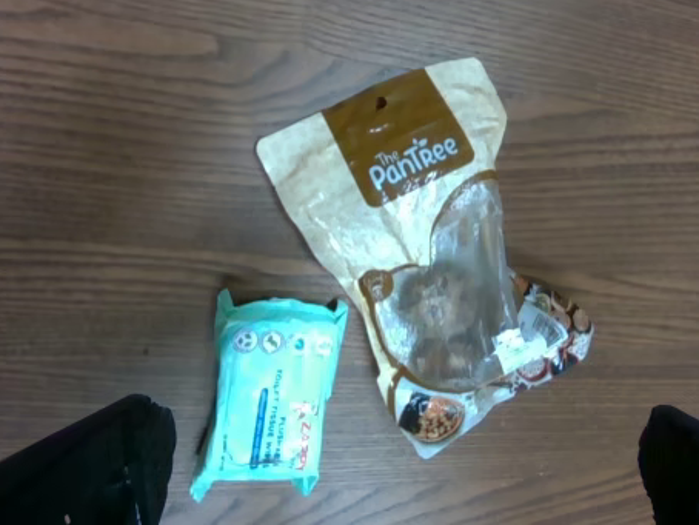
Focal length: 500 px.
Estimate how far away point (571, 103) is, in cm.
34.9
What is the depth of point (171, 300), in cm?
29.4
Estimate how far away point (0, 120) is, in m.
0.258
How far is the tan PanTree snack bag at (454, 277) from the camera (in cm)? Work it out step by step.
Physical size ≈ 20.9 cm
Endpoints: (362, 92), (512, 393)
Size in the image = sqrt((512 - 362)^2 + (393 - 92)^2) = 336 px
Depth = focal length * physical size / size in the image = 500 * 20.9 / 336 = 31.1 cm
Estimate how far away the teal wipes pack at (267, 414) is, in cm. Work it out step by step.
Physical size ≈ 10.8 cm
Endpoints: (258, 480), (283, 300)
Size in the image = sqrt((283 - 258)^2 + (480 - 300)^2) = 182 px
Depth = focal length * physical size / size in the image = 500 * 10.8 / 182 = 29.7 cm
